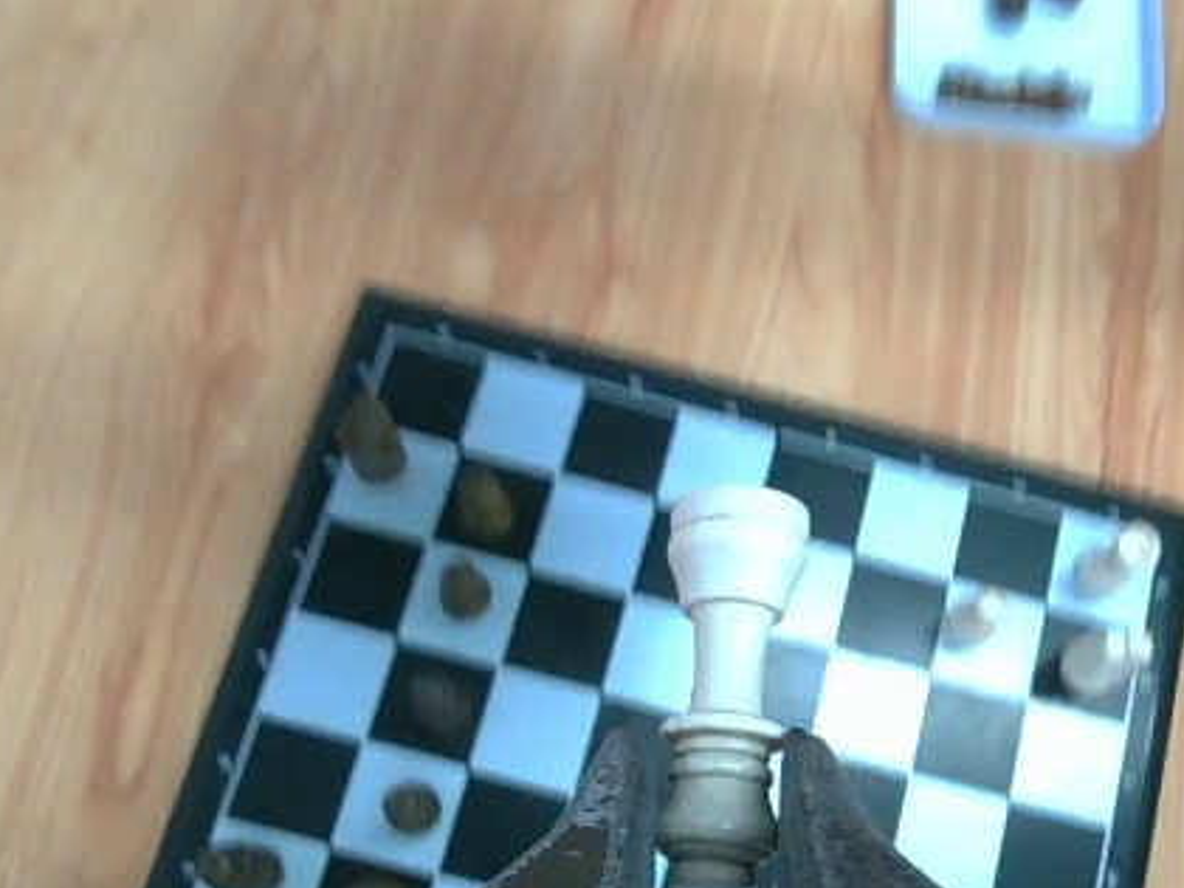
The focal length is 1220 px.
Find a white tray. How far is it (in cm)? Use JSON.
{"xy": [1089, 40], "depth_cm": 45.6}
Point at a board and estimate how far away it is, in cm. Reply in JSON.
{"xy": [1007, 773], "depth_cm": 37.3}
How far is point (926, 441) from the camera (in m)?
0.400
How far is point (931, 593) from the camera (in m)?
0.385
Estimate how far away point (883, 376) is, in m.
0.418
